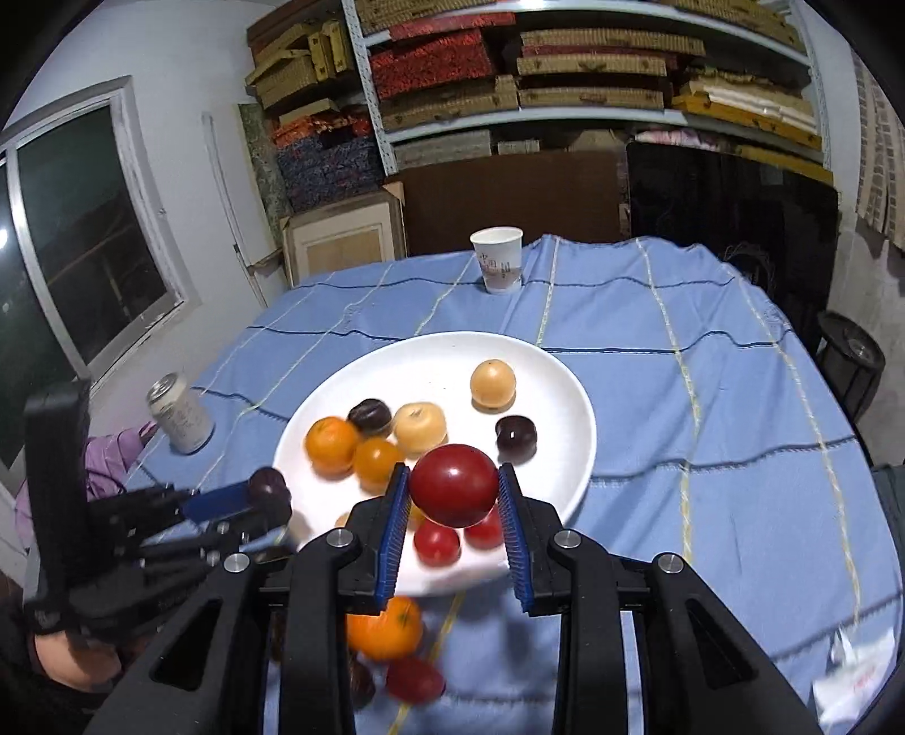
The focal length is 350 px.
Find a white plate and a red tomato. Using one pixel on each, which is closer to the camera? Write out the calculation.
White plate: pixel (431, 368), depth ~ 34.9 cm
Red tomato: pixel (453, 483), depth ~ 10.7 cm
Depths: 10.7 < 34.9
Answer: red tomato
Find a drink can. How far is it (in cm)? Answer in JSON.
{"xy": [184, 419], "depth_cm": 32.0}
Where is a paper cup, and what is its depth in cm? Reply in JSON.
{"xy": [498, 246], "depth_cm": 42.8}
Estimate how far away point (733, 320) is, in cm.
32.2
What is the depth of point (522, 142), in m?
1.052
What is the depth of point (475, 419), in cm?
29.5
